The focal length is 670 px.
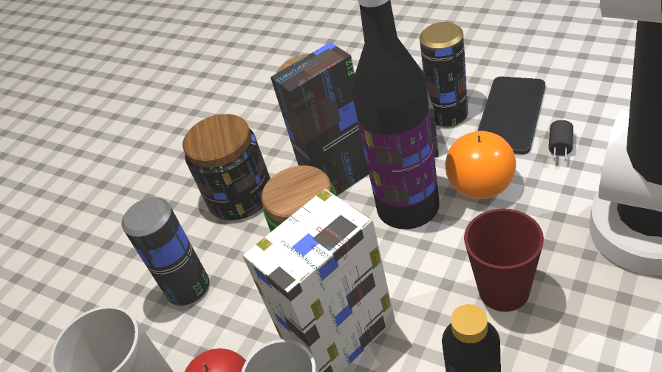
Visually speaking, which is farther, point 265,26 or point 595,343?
point 265,26

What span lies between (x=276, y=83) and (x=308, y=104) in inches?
1.63

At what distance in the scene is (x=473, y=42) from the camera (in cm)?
101.2

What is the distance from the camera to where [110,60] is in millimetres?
1178

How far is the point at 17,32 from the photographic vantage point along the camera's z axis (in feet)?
4.320

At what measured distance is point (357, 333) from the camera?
65.9 centimetres

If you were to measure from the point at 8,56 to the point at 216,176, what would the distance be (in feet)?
2.318

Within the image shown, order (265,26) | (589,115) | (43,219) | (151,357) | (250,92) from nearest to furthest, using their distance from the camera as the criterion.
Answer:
(151,357)
(589,115)
(43,219)
(250,92)
(265,26)

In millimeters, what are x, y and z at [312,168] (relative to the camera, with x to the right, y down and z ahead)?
(-21, -19, 743)

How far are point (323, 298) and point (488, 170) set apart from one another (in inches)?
10.39

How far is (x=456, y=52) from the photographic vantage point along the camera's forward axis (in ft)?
2.650

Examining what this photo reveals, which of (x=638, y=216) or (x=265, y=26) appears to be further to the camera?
(x=265, y=26)

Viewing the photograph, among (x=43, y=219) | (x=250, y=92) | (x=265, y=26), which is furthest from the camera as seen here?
(x=265, y=26)

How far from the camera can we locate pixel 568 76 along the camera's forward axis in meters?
0.918

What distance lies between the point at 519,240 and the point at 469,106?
0.286 metres

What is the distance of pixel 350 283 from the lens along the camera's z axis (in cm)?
60.9

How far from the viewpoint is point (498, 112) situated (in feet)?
2.894

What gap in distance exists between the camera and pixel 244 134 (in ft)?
2.588

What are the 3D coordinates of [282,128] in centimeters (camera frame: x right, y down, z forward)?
(-6.9, -8.2, 95.7)

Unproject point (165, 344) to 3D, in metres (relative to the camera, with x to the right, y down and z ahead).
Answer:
(-0.182, 0.174, 0.738)

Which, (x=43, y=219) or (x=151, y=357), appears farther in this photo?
(x=43, y=219)

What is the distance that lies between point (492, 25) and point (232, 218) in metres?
0.509

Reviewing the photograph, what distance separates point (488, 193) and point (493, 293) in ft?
0.462
